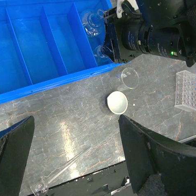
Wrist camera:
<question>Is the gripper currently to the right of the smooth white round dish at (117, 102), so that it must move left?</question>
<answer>no</answer>
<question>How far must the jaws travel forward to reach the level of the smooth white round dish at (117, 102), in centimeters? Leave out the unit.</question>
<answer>20.1</answer>
